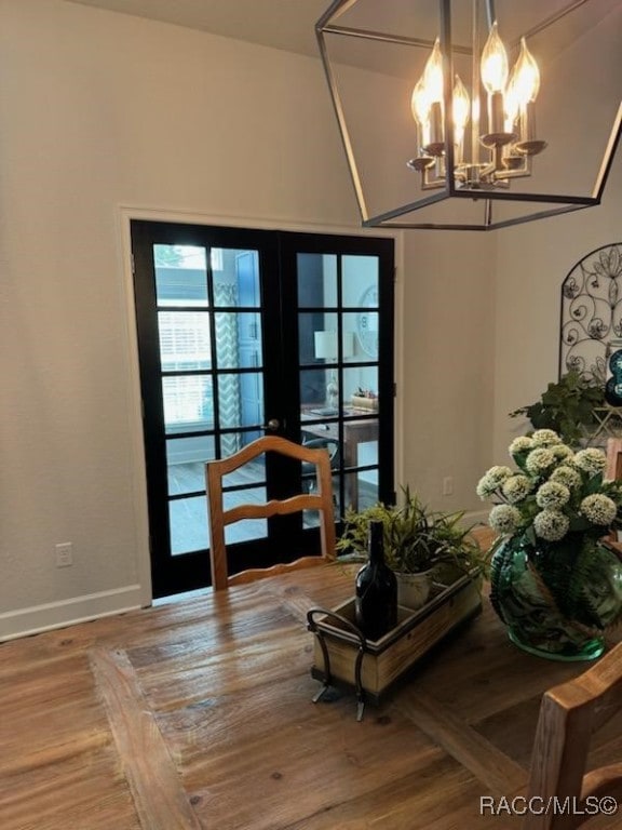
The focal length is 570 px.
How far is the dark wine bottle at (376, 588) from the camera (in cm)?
111.1
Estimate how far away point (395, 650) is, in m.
1.100
